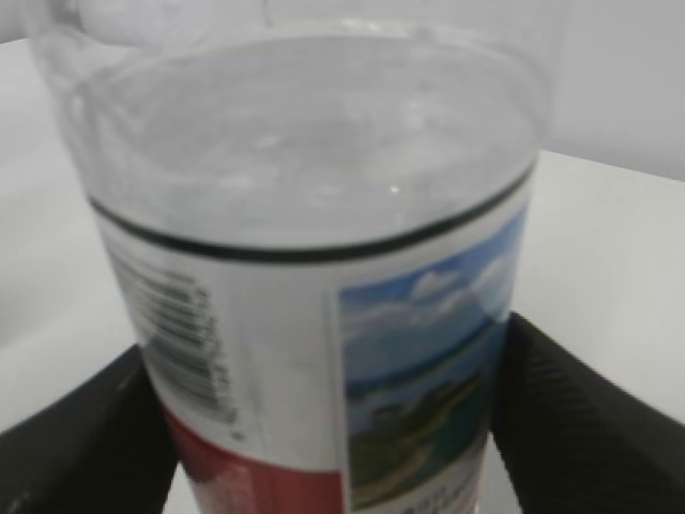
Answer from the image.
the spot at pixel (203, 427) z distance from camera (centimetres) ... 8
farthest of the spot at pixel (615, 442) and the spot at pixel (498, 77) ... spot at pixel (498, 77)
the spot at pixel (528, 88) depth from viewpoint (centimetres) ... 35
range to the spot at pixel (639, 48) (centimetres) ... 30
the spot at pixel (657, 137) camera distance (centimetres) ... 32
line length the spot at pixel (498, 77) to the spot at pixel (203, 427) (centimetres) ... 34
